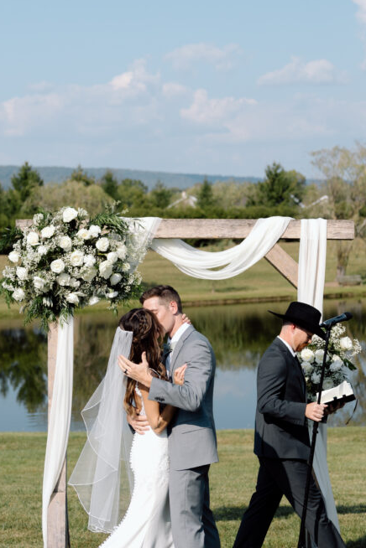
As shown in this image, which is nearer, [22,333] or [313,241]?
[313,241]

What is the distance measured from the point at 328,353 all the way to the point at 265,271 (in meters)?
53.2

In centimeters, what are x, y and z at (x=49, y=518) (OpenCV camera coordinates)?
(-118, 218, 738)

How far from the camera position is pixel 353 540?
8422 mm

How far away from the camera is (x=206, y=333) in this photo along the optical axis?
3452cm

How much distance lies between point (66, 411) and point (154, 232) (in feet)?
5.93

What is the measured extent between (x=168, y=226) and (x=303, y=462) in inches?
97.1

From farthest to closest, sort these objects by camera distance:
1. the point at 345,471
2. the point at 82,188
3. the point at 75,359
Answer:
the point at 82,188 > the point at 75,359 > the point at 345,471

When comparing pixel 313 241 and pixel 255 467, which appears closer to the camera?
pixel 313 241

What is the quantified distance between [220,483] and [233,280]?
4478cm

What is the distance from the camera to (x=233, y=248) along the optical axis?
8149 millimetres

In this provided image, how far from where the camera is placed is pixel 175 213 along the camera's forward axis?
222ft

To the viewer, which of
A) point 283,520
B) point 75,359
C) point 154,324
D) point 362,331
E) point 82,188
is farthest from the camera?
point 82,188

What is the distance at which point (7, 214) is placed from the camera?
246 ft

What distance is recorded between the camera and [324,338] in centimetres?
717

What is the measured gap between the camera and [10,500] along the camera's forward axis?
34.5ft

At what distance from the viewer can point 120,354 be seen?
6337 mm

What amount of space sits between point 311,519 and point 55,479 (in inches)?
88.2

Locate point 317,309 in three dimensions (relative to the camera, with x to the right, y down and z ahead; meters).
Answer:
(1.21, 0.32, 7.67)

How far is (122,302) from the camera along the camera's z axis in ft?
24.7

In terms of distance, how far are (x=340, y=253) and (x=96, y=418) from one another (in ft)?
151

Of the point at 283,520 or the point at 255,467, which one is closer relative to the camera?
the point at 283,520

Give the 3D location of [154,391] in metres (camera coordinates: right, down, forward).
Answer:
(-0.20, 0.84, 6.00)
